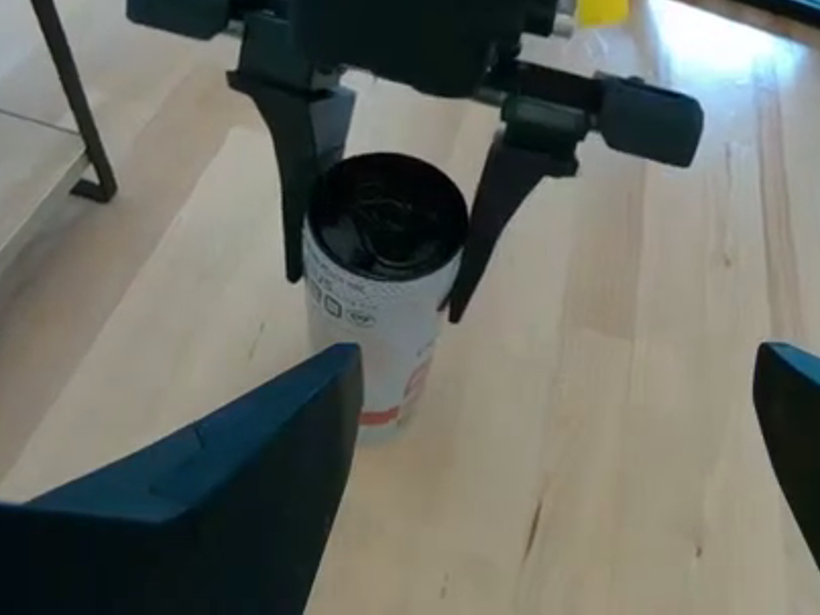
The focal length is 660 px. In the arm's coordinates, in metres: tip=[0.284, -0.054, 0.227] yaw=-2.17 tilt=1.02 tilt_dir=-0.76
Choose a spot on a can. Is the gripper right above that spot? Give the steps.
Can: pixel (385, 235)
Going straight down, the gripper lands at: (385, 612)
Offset right in the picture ≈ -0.026 m
Offset up in the picture ≈ 0.090 m
Picture right, in the arm's axes = (cos(yaw), sin(yaw)) = (cos(-2.17), sin(-2.17)) = (-0.564, -0.826)
Picture up, in the arm's axes = (-sin(yaw), cos(yaw)) = (0.826, -0.564)
Move = offset right * picture right + offset up * picture up = -0.026 * (-0.564, -0.826) + 0.090 * (0.826, -0.564) = (0.089, -0.029) m
Target = tip + move = (0.284, -0.054) + (0.089, -0.029) = (0.373, -0.083) m
Distance to move = sqrt(0.089^2 + (-0.029)^2) = 0.094 m
Lined up (within 0.02 m)? 0.094 >= 0.02, so no
